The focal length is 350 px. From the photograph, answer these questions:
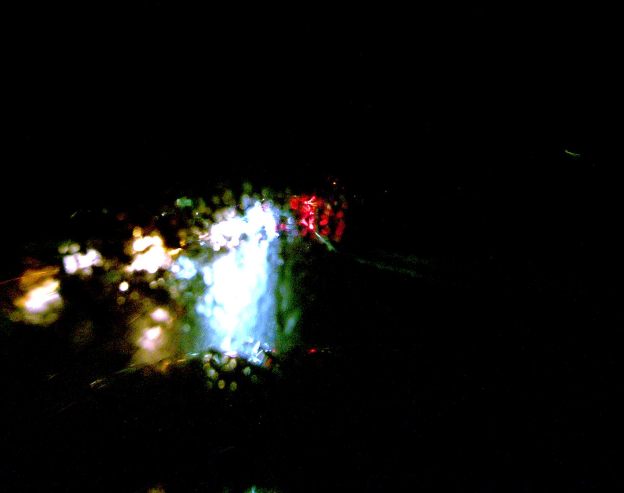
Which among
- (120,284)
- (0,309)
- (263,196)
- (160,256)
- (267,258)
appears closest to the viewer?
(0,309)

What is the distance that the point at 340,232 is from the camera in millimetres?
45189

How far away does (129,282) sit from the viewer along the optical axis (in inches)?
248

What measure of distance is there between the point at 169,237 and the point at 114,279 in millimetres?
1863

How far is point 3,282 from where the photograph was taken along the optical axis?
311cm

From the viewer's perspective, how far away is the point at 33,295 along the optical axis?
3.44 m

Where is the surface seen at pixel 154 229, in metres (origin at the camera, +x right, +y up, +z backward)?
(-4.05, 0.43, -8.86)

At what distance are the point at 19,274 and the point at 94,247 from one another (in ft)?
10.9

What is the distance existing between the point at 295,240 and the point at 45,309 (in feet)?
32.0

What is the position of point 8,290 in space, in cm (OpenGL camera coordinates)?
(-280, -41, -314)

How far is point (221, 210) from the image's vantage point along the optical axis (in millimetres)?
14324

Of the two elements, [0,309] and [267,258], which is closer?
[0,309]

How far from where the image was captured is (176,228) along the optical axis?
8658mm

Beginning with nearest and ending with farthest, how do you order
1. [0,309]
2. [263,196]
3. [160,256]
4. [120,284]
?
1. [0,309]
2. [120,284]
3. [160,256]
4. [263,196]

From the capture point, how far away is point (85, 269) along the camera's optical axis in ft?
20.1

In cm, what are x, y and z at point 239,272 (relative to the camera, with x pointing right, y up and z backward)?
(-182, -65, -888)

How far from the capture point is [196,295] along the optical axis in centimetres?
664

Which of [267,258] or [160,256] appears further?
[267,258]

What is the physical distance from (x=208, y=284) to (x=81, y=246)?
253cm

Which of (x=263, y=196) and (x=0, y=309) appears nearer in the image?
(x=0, y=309)

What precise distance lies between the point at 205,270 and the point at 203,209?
5392 mm

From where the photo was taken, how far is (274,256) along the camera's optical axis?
1285 cm

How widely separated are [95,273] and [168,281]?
4.44 ft
